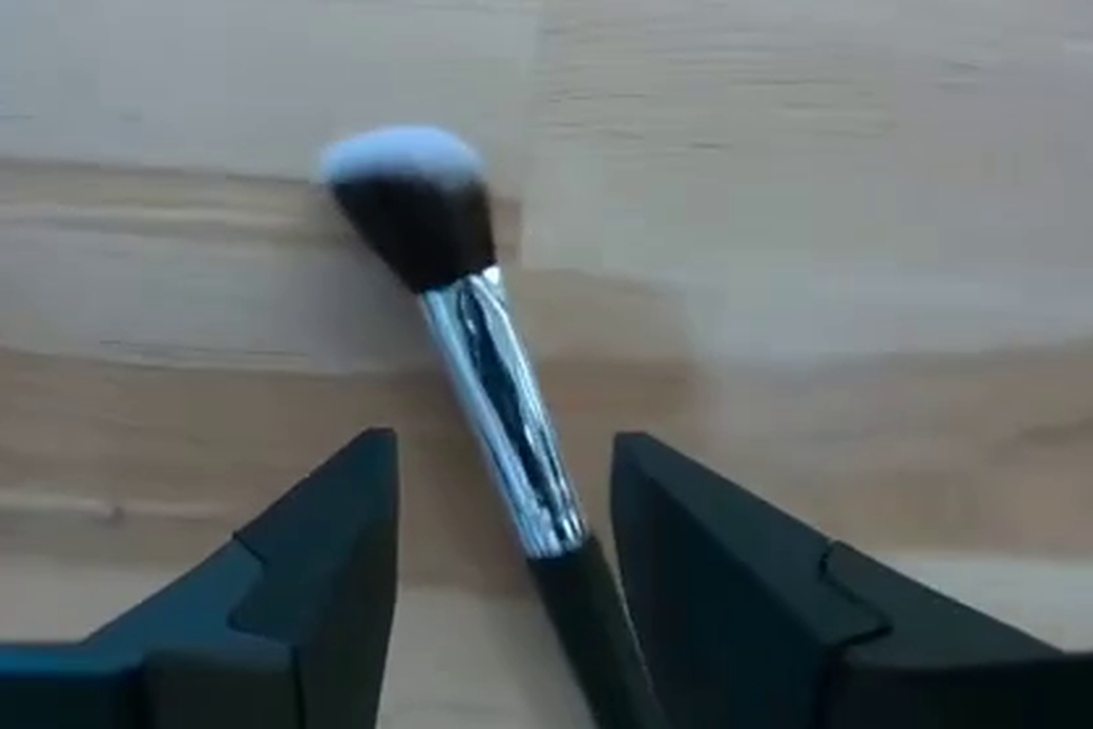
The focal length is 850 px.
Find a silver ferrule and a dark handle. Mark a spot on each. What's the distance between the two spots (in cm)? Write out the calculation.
Silver ferrule: at (467, 310), depth ≈ 13.1 cm
Dark handle: at (572, 578), depth ≈ 13.7 cm
Gap across the image ≈ 4.6 cm
Depth gap = 13.7 - 13.1 = 0.6 cm
Total distance = √(gap across the image² + depth gap²) = √(4.6² + 0.6²) = 4.6 cm
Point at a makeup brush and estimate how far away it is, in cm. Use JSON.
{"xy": [402, 174], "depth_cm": 12.8}
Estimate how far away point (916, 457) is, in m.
0.148
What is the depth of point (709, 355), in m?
0.144
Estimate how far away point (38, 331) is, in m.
0.137
